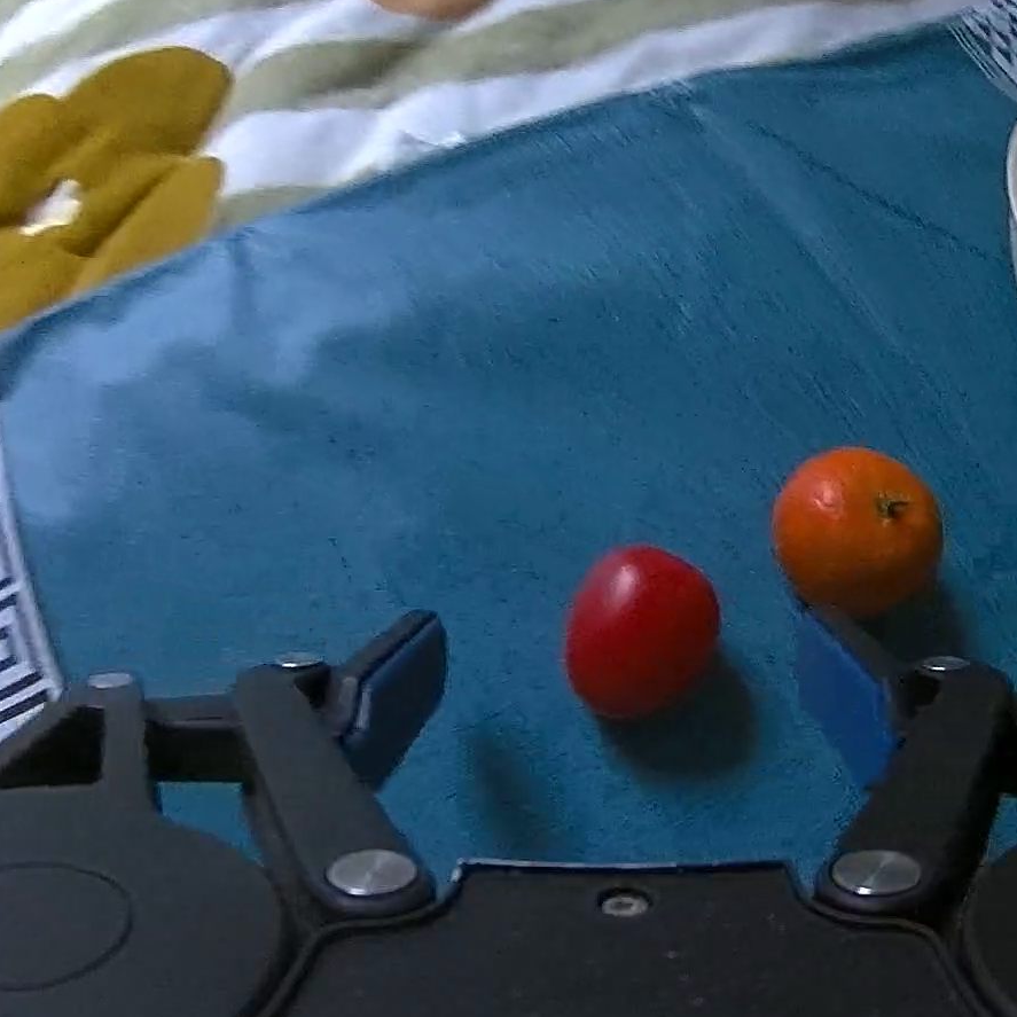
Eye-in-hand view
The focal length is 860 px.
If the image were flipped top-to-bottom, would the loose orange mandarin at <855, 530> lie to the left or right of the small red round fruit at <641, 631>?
Right
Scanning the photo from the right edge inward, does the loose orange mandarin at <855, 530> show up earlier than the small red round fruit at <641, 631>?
Yes
